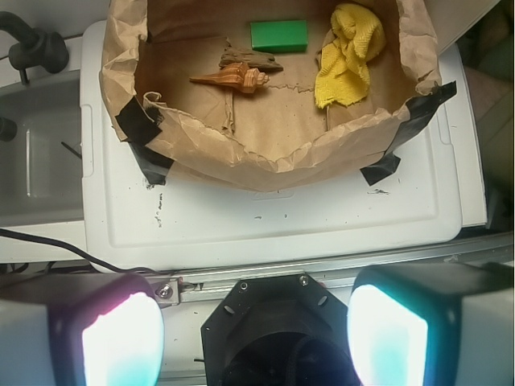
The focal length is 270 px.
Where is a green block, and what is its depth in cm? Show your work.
Position in the image: (272, 36)
Endpoints: (251, 38), (306, 35)
Span in the image = √((306 - 251)² + (38 - 35)²) = 55 px
Actual span ≈ 6.0 cm
Distance from the camera = focal length · actual span / span in the image = 270 · 6.0 / 55 = 29.5 cm
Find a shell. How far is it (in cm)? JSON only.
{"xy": [236, 75], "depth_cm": 26.2}
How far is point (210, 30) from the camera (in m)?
0.294
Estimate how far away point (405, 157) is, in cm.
28.3
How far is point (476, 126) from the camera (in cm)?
28.3
